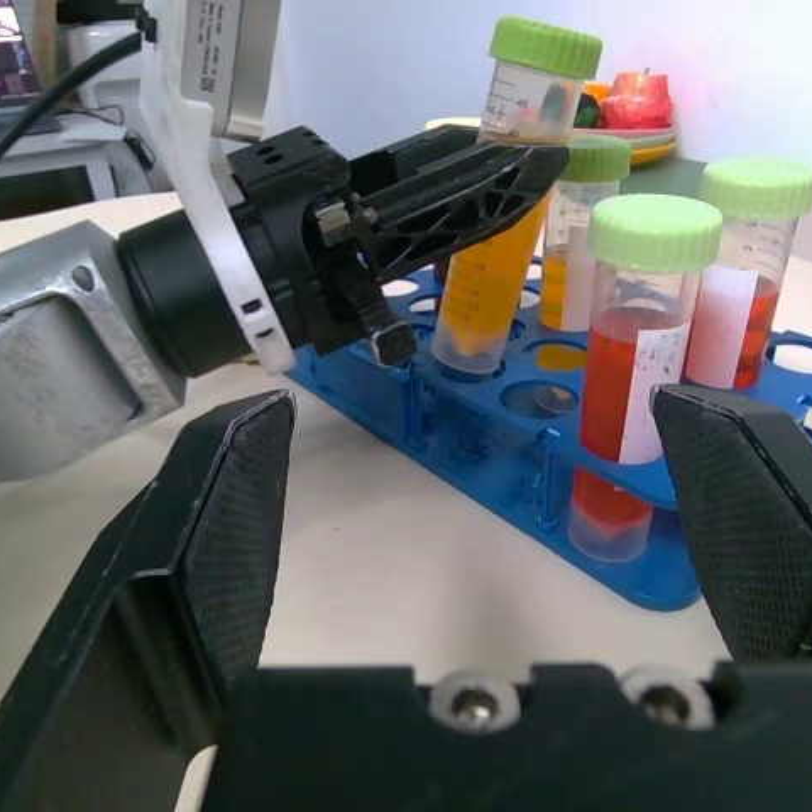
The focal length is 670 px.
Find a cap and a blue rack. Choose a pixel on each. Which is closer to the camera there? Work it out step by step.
Cap: pixel (645, 232), depth ~ 16.7 cm
Blue rack: pixel (471, 455), depth ~ 26.1 cm
Depths: 16.7 < 26.1
Answer: cap
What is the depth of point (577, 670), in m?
0.053
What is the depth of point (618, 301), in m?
0.177
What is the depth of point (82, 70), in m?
0.194
